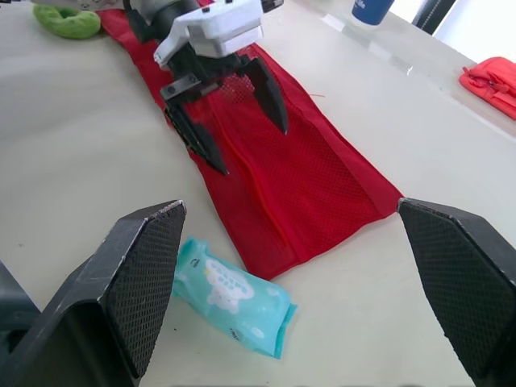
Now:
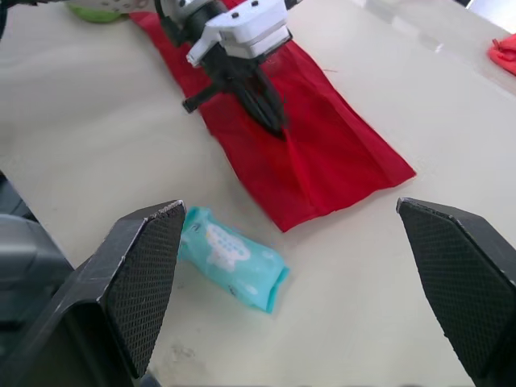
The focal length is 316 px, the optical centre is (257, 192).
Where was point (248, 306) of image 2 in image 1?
[252, 350]
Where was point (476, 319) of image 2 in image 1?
on the gripper
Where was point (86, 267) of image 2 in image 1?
on the gripper
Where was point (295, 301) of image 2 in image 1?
[302, 340]
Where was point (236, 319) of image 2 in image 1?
[240, 366]
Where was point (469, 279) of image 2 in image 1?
on the gripper
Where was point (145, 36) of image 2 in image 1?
[125, 54]
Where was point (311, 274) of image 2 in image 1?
[316, 308]
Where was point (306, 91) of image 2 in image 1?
[296, 113]
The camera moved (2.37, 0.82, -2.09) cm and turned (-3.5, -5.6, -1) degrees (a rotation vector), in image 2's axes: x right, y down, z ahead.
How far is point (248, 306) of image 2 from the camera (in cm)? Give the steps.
Match in image 1: (252, 350)
Lens distortion: small
Corrected for the turn = (252, 350) rotated by (3.5, 5.6, 1) degrees = (280, 327)
Parallax in x = 280 − 248 = 32 px
Pixels from centre = 280 − 257 = 23 px
Depth = (focal length × move right − pixels from centre × move ahead) / parallax = (316 × 2.37 − 23 × (-2.09)) / 32 = (748.92 − (-48.07)) / 32 = 796.99 / 32 = 24.9 cm
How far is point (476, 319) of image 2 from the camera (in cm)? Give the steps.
Match in image 1: it moves with the camera, so can't triangulate
Depth by eye ≈ 6.6 cm
